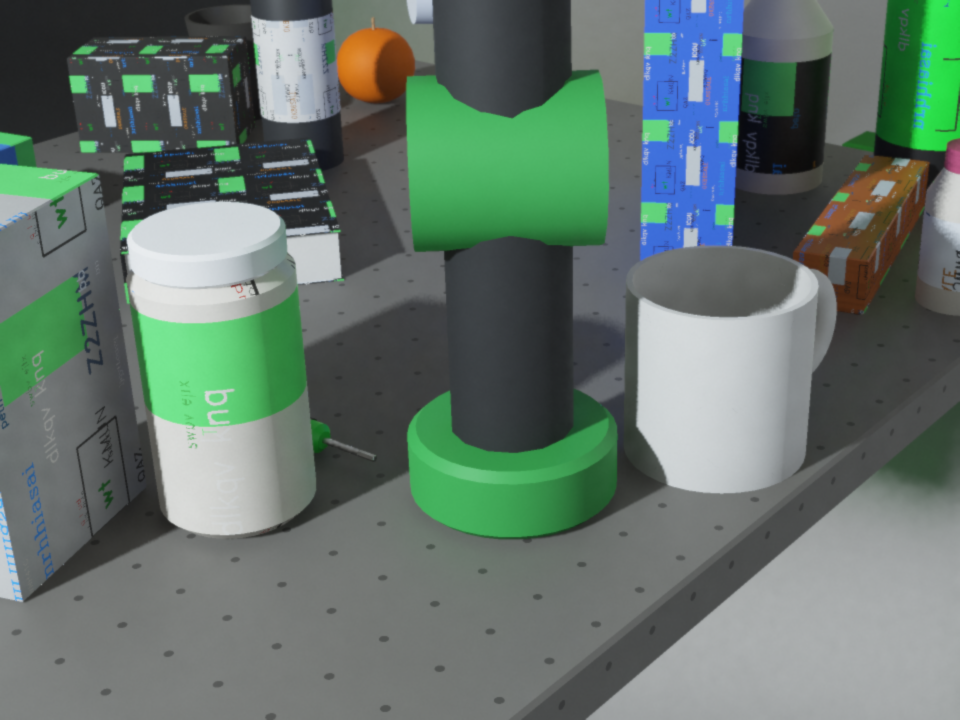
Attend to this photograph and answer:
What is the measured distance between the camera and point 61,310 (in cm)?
61.9

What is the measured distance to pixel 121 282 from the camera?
0.930 metres

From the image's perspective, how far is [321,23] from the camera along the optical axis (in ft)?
3.510

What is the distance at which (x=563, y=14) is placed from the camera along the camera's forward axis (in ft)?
1.928

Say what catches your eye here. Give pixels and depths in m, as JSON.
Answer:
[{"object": "jar", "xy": [222, 367], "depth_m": 0.615}]

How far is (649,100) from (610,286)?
119 mm

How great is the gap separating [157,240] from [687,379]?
240 mm

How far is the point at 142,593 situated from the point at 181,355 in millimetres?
103

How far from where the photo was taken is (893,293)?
0.878 metres

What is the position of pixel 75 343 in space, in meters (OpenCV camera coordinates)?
(-0.174, -0.007, 0.631)

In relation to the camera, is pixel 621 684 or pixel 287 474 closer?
pixel 621 684

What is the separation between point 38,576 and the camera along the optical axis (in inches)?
24.69

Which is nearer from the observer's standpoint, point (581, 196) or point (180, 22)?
point (581, 196)

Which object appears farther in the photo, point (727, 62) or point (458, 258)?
point (727, 62)

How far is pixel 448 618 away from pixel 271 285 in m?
0.157

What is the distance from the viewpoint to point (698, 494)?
68.1 centimetres

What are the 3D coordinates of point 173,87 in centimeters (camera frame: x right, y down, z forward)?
(-23.8, -21.2, 114.1)

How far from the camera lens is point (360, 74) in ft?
4.053
